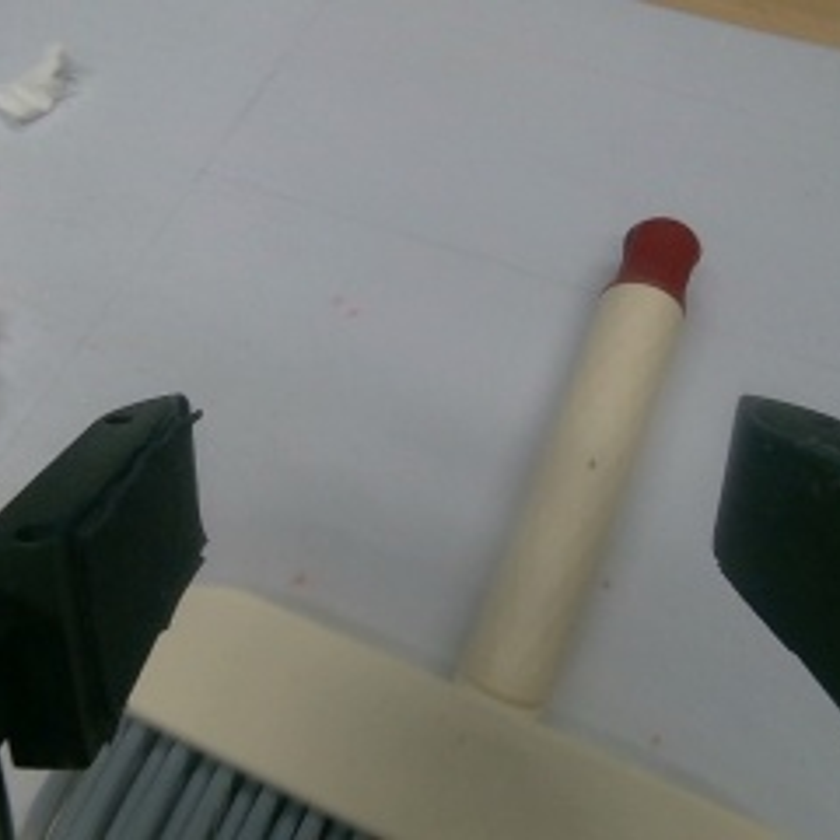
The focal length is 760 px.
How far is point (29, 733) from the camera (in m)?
0.068
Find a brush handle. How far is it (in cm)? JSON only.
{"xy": [544, 575], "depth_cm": 17.7}
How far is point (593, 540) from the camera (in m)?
0.183
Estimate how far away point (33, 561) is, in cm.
6.5
